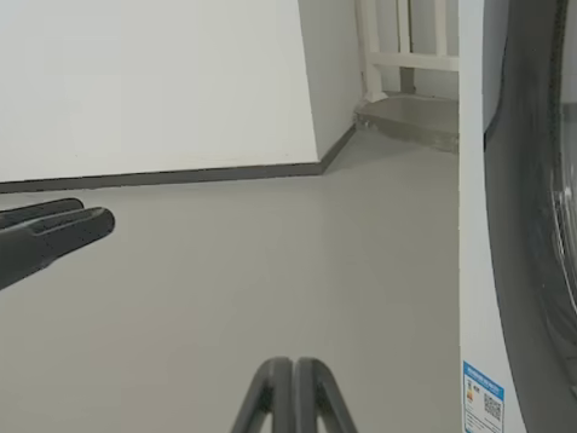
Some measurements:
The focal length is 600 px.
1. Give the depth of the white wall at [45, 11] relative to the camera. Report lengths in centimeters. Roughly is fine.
around 161 centimeters
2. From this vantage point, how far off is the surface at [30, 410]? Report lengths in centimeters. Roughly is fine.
around 81 centimeters
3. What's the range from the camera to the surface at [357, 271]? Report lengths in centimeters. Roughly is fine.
around 107 centimeters
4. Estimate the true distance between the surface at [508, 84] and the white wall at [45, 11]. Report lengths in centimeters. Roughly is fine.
around 149 centimeters
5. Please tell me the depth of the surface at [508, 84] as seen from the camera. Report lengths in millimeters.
around 435 millimeters
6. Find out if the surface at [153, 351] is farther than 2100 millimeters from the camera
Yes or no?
no
